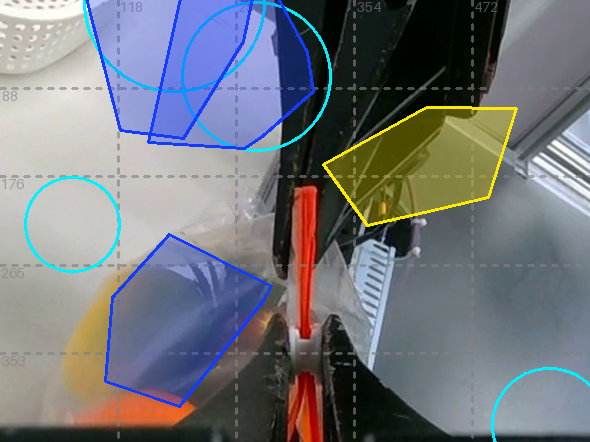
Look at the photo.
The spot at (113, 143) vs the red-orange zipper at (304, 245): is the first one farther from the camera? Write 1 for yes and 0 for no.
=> 1
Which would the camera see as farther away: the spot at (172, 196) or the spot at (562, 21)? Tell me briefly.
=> The spot at (562, 21) is deeper.
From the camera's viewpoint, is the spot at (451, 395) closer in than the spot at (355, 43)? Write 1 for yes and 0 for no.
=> 0
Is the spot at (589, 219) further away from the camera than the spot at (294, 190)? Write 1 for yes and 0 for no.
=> 1
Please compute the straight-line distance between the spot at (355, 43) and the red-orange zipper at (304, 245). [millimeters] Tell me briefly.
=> approx 53 mm
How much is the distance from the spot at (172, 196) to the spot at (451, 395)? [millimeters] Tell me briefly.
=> I'd say 308 mm.
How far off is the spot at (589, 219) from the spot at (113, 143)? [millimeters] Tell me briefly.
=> About 685 mm.
